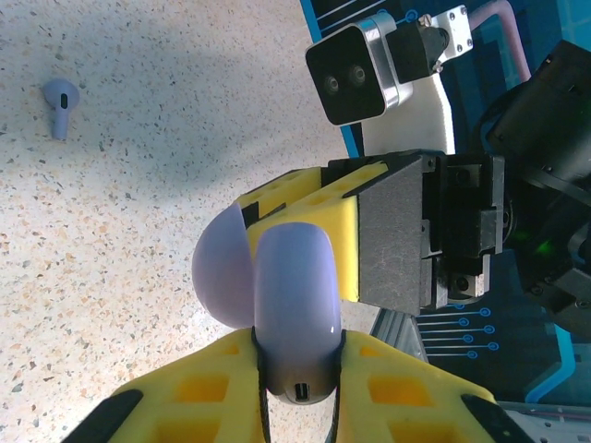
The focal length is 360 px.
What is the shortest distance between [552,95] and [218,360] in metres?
0.196

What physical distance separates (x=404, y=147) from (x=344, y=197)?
81mm

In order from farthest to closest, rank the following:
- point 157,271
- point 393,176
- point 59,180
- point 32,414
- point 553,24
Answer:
point 553,24 → point 157,271 → point 59,180 → point 32,414 → point 393,176

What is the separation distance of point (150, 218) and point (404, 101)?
0.167 metres

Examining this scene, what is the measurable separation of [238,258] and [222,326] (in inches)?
6.47

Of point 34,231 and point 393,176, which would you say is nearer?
point 393,176

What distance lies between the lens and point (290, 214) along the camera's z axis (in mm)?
119

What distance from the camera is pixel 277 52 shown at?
0.421 meters

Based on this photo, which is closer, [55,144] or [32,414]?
[32,414]

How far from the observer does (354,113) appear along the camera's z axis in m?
0.174

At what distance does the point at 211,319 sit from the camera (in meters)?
0.259

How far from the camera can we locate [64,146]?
192 mm

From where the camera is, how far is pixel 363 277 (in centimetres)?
12.1

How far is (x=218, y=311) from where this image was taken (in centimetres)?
12.4

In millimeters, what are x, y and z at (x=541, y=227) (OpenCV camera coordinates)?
(153, 4, 221)

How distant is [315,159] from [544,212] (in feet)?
0.905

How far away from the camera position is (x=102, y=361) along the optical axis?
18.8 centimetres

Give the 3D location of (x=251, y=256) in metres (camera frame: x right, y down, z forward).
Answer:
(-0.014, 0.012, 0.119)

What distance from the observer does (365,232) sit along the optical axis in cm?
12.0

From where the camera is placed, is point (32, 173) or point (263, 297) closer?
point (263, 297)

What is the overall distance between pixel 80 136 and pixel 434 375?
21.3 cm

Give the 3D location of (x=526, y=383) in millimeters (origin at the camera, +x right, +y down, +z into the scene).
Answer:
(416, 292, 639)

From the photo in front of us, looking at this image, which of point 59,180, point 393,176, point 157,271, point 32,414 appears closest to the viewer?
point 393,176
